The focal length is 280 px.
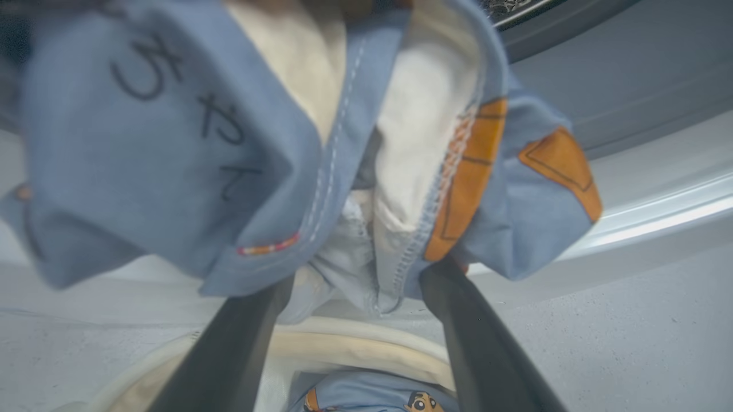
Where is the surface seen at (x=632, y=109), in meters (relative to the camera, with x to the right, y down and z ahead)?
(0.099, -0.033, 0.100)

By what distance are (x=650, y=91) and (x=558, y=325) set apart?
0.52m

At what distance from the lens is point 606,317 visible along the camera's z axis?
51.9 cm

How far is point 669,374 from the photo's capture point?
0.48m

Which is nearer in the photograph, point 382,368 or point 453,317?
point 453,317

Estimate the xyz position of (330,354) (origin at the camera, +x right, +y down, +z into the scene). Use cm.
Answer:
(-2.6, 12.2, 22.0)

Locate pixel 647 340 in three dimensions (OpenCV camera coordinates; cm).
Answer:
(54.5, 27.2, 51.4)

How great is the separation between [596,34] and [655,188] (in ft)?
0.28

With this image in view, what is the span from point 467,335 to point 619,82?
0.11 metres

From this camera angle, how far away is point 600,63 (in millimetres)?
109

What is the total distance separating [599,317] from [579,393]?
0.516 feet

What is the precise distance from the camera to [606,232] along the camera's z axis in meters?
0.16

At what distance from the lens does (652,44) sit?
9.7 cm

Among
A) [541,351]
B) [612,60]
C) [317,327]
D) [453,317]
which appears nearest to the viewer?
[453,317]

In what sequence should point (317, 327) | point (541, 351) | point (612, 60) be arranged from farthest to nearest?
point (541, 351) > point (317, 327) > point (612, 60)

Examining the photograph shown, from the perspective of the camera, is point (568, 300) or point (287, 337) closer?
point (287, 337)

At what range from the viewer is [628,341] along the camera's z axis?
0.50 m

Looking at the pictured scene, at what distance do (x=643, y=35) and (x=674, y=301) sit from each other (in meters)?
0.80

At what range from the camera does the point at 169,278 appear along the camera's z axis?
174mm

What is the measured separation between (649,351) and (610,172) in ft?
2.11

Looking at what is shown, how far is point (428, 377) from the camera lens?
22.1cm

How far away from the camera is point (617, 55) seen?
0.10m

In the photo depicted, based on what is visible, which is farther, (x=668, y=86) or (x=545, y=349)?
(x=545, y=349)
